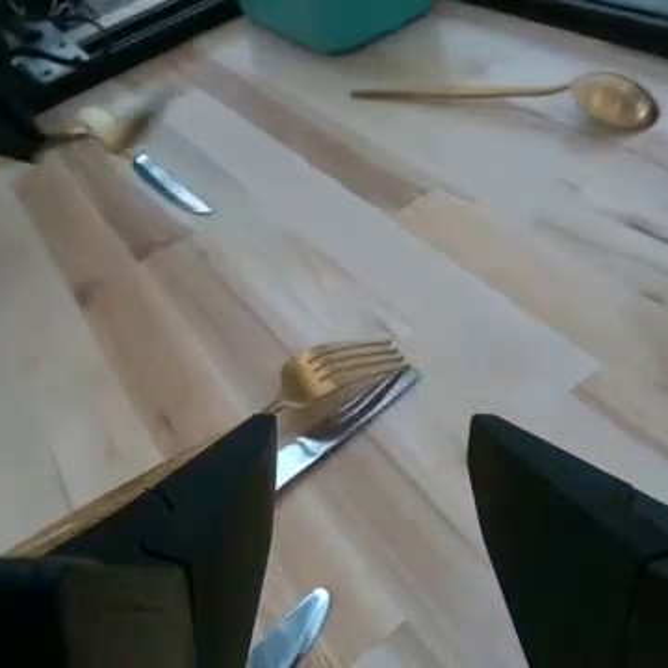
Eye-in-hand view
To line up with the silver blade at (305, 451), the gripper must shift left.
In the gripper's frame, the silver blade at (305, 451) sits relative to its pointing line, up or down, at 0.080 m down.
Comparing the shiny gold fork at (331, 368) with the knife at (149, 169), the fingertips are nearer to the shiny gold fork.
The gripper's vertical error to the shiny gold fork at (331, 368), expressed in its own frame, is 0.051 m down.
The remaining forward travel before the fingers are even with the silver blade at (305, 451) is 0.127 m.
